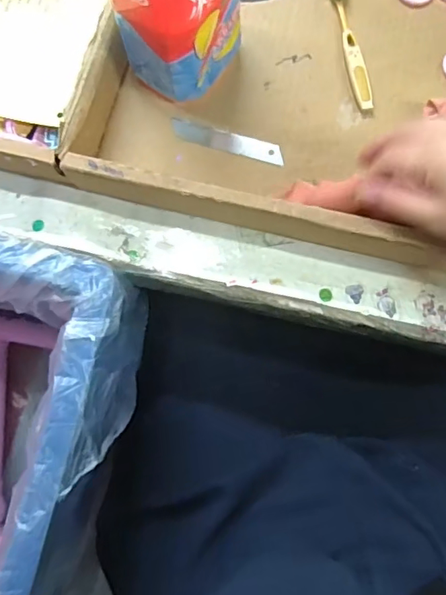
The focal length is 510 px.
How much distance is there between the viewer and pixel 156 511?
49.1 centimetres

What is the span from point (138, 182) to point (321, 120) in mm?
173

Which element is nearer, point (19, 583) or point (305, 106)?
point (19, 583)

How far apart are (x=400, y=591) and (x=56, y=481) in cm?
23.1

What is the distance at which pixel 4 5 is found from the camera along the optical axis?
1.370ft

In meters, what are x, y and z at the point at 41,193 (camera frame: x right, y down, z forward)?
(-0.150, -0.088, 0.432)

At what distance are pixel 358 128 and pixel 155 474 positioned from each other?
362mm

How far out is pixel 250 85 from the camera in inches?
16.93

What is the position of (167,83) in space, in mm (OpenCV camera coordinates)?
(-44, -170, 397)

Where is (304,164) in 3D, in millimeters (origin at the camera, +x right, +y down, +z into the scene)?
(69, -113, 421)

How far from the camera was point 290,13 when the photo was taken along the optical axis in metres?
0.443

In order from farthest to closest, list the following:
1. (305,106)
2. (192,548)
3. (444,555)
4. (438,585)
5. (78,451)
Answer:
(192,548), (305,106), (78,451), (444,555), (438,585)

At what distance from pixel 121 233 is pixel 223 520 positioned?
0.264 m

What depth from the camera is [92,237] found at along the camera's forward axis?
42.1 cm

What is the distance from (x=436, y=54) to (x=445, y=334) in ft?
0.827

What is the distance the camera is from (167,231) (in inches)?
16.55

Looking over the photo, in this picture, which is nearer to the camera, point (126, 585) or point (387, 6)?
point (387, 6)

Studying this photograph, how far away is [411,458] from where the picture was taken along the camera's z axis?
1.459 ft

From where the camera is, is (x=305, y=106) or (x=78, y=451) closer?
(x=78, y=451)

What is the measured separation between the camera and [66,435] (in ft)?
1.247

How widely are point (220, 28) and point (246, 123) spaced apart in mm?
81

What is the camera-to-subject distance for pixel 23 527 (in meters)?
0.371

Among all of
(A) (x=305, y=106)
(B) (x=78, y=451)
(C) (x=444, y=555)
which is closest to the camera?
(C) (x=444, y=555)
